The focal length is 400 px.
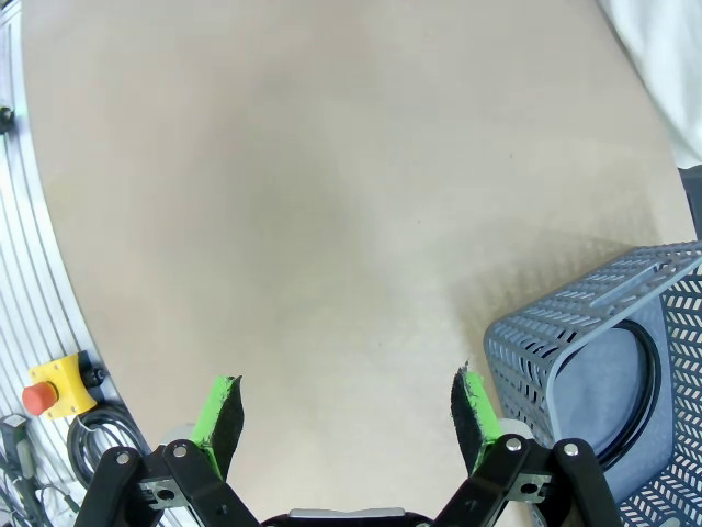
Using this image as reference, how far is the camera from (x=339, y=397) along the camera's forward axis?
0.309 meters

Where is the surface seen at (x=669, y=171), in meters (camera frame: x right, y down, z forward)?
(0.336, -0.105, 0.312)

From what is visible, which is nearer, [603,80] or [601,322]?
[601,322]

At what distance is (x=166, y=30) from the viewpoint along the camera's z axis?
0.932 feet

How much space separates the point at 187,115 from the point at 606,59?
40.4 cm

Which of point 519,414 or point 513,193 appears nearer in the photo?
point 519,414

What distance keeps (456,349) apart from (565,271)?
11.9 centimetres

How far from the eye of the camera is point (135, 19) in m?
0.281

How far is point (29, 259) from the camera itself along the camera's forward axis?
0.429 meters

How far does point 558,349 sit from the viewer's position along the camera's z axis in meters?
0.196

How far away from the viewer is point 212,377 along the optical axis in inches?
11.94

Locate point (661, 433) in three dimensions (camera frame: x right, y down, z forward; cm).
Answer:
(35.7, 18.5, 32.6)

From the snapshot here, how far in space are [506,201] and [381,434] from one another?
219 millimetres

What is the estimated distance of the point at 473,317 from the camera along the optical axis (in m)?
0.310

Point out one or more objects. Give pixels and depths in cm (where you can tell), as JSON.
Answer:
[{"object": "black cable", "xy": [649, 379]}, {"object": "red emergency button", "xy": [49, 393], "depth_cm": 36.8}, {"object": "basket", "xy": [598, 363], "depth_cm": 31.4}]

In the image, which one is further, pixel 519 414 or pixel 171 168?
pixel 171 168

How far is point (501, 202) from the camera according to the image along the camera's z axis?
0.306 metres

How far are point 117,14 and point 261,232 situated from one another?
27.2 cm
